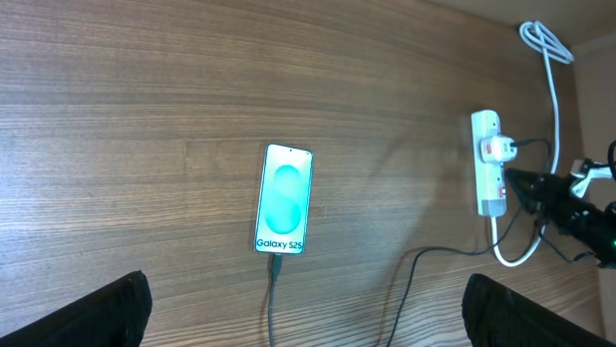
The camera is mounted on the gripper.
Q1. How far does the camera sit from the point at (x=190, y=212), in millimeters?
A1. The camera is 392 millimeters from the point at (x=190, y=212).

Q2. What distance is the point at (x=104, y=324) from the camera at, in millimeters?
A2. Roughly 74 millimeters from the viewpoint.

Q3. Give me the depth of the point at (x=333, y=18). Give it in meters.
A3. Close to 0.51 meters.

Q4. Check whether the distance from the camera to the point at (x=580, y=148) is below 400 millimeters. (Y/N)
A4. N.

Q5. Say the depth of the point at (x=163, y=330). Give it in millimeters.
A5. Maybe 367 millimeters.

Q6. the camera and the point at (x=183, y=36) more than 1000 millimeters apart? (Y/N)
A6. N.

